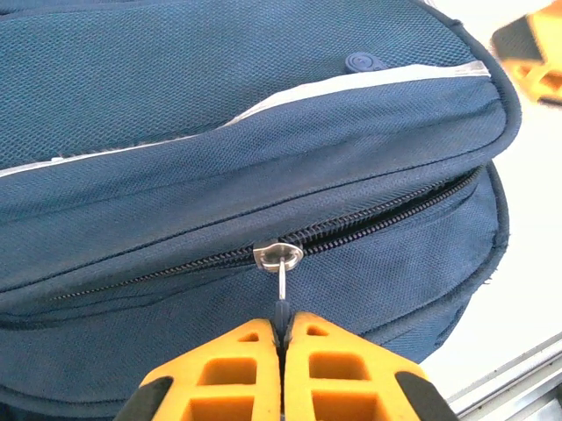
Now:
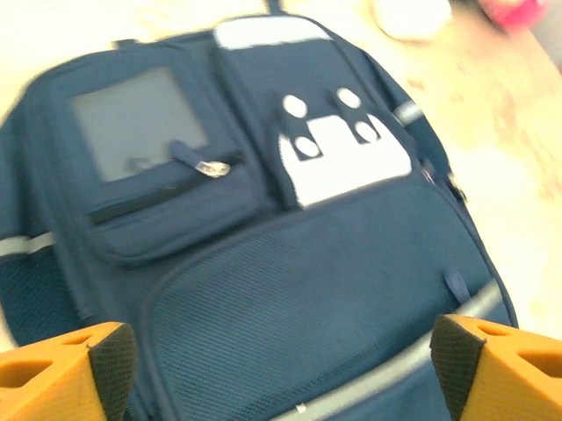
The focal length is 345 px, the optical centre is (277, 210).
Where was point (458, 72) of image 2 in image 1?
out of view
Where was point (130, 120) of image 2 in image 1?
out of view
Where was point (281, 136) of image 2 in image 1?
out of view
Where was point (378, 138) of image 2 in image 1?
out of view
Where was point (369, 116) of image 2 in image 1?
out of view
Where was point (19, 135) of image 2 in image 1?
out of view
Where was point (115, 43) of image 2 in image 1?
out of view
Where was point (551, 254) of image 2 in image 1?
[523, 174]
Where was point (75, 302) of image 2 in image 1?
out of view
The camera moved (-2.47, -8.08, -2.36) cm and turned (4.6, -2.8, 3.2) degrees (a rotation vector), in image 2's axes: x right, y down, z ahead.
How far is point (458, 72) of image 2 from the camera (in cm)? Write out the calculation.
Match in image 1: out of view, so can't triangulate
Depth by eye ≈ 50.4 cm
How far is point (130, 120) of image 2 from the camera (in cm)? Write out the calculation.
Match in image 1: out of view, so can't triangulate
Depth by eye ≈ 25.2 cm
